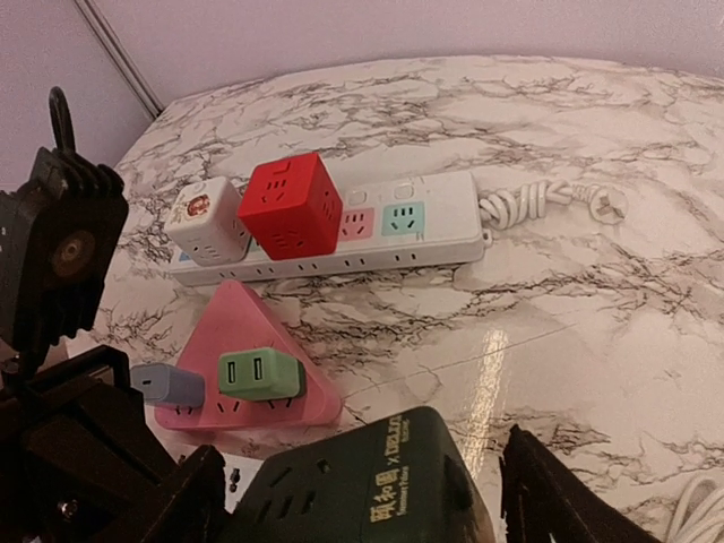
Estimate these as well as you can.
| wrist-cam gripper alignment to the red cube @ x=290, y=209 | 44 millimetres to the left, 7 millimetres up |
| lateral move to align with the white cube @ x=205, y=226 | 119 millimetres to the left |
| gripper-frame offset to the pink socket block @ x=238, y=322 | 86 millimetres to the left, 73 millimetres down, 176 millimetres forward |
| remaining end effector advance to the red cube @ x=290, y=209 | 200 millimetres |
